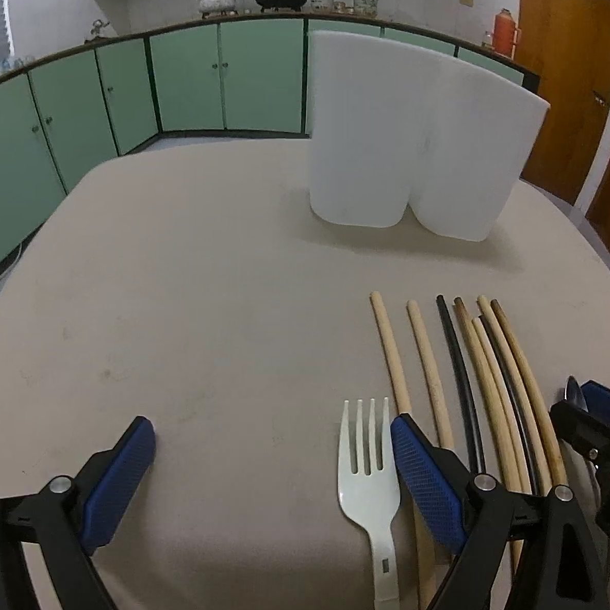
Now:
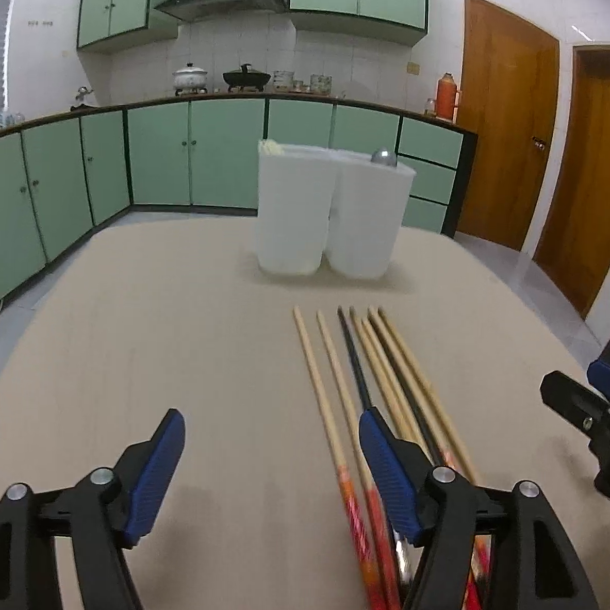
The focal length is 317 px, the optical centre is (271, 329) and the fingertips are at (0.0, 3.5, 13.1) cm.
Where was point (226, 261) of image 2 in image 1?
[267, 201]
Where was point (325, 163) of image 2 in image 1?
[422, 59]
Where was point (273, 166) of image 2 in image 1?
[344, 56]
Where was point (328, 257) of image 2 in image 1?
[414, 207]
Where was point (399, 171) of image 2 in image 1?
[524, 93]
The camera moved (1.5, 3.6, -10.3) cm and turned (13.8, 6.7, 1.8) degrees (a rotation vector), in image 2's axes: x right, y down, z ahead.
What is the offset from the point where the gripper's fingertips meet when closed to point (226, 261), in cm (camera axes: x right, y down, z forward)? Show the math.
In image 1: (267, 201)
Lens distortion: too large to triangulate
Depth ≈ 33.3 cm
Right of the camera ≈ -4.9 cm
Down from the camera ≈ -7.3 cm
From the fingertips = (right, down, depth) - fingertips = (-4.9, -7.3, 33.3) - (0.0, 3.5, 13.1) = (-4.9, -10.8, 20.2) cm
Between the fingers? no
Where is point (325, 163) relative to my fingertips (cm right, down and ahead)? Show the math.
In image 1: (422, 59)
Lens distortion: too large to triangulate
Depth ≈ 24.2 cm
Right of the camera ≈ 4.6 cm
Down from the camera ≈ -14.3 cm
From the fingertips = (right, down, depth) - fingertips = (4.6, -14.3, 24.2) - (0.0, 3.5, 13.1) = (4.6, -17.8, 11.1) cm
Between the fingers? no
